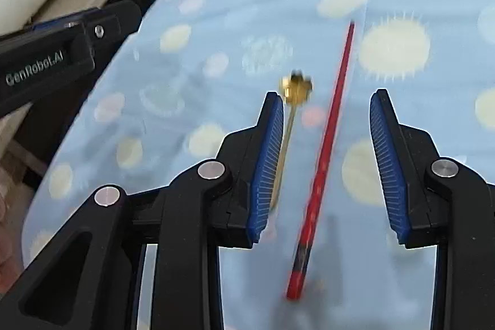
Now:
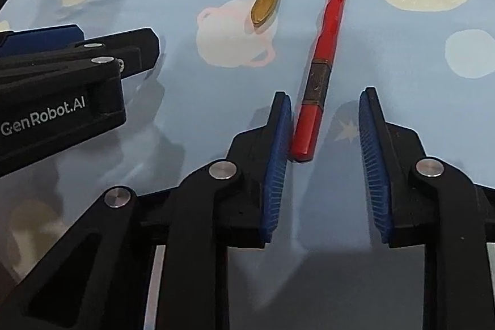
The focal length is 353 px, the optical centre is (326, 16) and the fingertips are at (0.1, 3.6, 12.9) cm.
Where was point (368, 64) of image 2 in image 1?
[336, 248]
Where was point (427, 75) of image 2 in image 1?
[378, 255]
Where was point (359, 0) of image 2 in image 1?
[333, 195]
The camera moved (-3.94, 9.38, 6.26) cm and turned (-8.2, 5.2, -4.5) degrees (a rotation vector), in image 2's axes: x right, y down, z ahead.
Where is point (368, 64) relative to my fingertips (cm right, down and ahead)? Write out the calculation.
Match in image 1: (336, 248)
Lens distortion: too large to triangulate
Depth by eye ≈ 14.1 cm
Right of the camera = (x − centre x) × depth / focal length = (368 − 326) × 14.1 / 353 = 1.7 cm
Down from the camera = (y − centre y) × depth / focal length = (64 − 16) × 14.1 / 353 = 1.9 cm
From the fingertips = (right, down, depth) − fingertips = (1.7, 1.9, 14.1) − (0.1, 3.6, 12.9) = (1.6, -1.7, 1.2) cm
Would closing now pinch that exact spot? no
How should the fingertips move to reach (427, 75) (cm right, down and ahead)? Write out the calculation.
Match in image 1: (378, 255)
Lens distortion: too large to triangulate
Depth by eye ≈ 13.4 cm
Right of the camera ≈ 4.0 cm
Down from the camera ≈ 2.3 cm
From the fingertips = (right, down, depth) − fingertips = (4.0, 2.3, 13.4) − (0.1, 3.6, 12.9) = (3.9, -1.3, 0.5) cm
Would closing now pinch that exact spot? maybe
